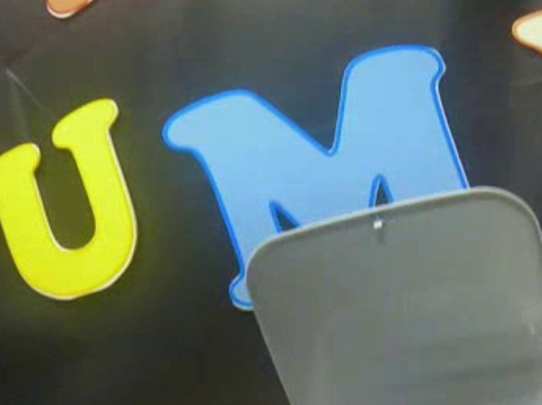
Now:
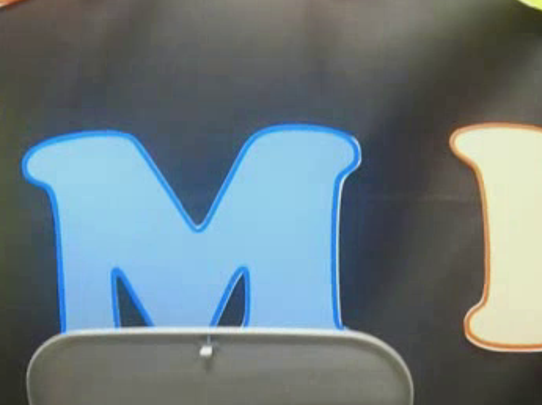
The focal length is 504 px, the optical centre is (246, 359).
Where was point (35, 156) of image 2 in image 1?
[171, 127]
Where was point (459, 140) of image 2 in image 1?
[520, 31]
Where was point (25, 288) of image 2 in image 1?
[198, 239]
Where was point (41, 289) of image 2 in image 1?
[212, 236]
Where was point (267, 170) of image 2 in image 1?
[371, 91]
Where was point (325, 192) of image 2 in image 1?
[427, 98]
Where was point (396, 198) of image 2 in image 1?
[486, 91]
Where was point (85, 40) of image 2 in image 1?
[164, 25]
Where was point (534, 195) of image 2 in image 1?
out of view
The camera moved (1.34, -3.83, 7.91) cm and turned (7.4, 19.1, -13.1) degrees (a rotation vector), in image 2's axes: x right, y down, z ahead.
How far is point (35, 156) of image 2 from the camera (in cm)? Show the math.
In image 1: (171, 127)
Lens distortion: too large to triangulate
Depth ≈ 45.9 cm
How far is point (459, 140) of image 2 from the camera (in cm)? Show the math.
In image 1: (520, 31)
Lens distortion: too large to triangulate
Depth ≈ 47.5 cm
